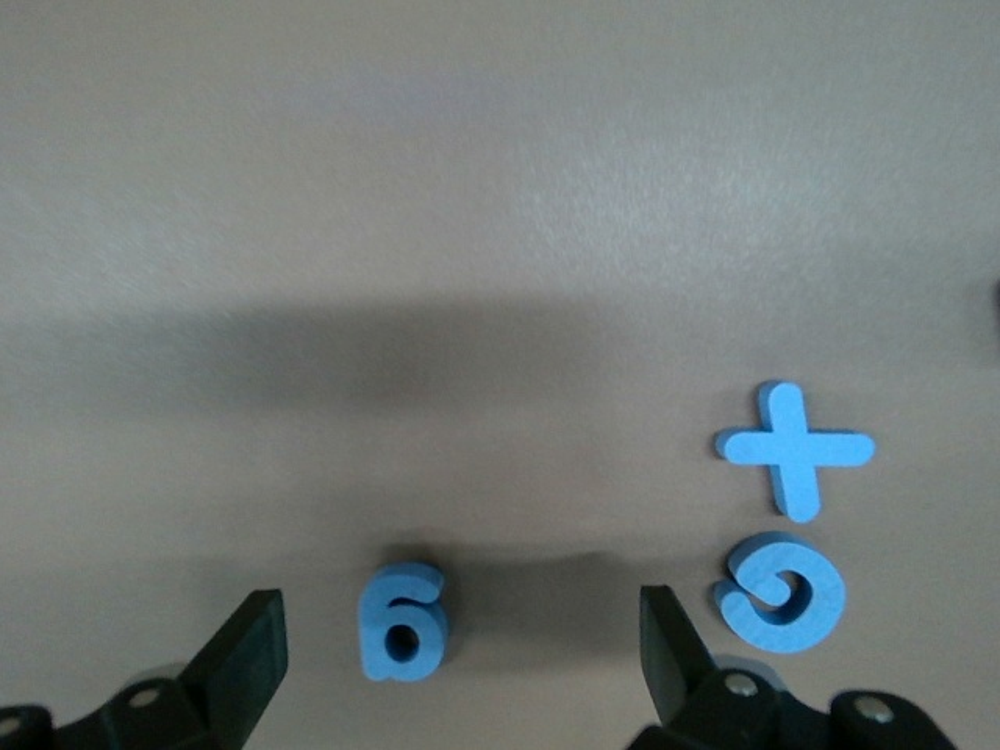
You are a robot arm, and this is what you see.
Do you need to move left to be aligned with the small blue toy letter at pixel column 400, row 616?
(A) No (B) Yes
B
Looking down from my wrist, is the blue cross at pixel column 783, row 446 off to my left?
(A) Yes (B) No
B
